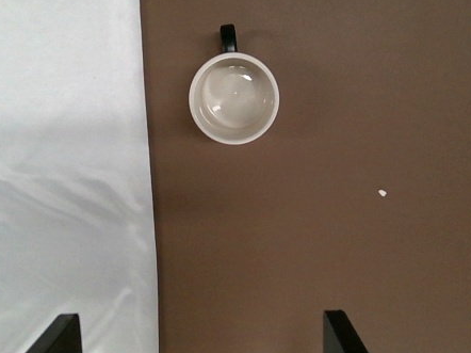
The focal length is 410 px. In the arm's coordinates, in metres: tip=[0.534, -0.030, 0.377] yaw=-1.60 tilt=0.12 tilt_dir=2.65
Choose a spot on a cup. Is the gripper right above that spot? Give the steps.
Cup: pixel (233, 99)
Spot straight below the gripper: (234, 149)
Offset right in the image ≈ -0.001 m
Offset up in the image ≈ 0.065 m
Image right, in the arm's axes = (cos(yaw), sin(yaw)) = (cos(-1.60), sin(-1.60)) = (-0.029, -1.000)
Image up, in the arm's axes = (-sin(yaw), cos(yaw)) = (1.000, -0.029)
Move = offset right × image right + offset up × image up = -0.001 × (-0.029, -1.000) + 0.065 × (1.000, -0.029) = (0.065, -0.001) m
Target = tip + move = (0.534, -0.030) + (0.065, -0.001) = (0.599, -0.031) m
Length of the move = √(0.065² + (-0.001)²) = 0.065 m
Lined up (within 0.02 m)? 0.065 ≥ 0.02, so no
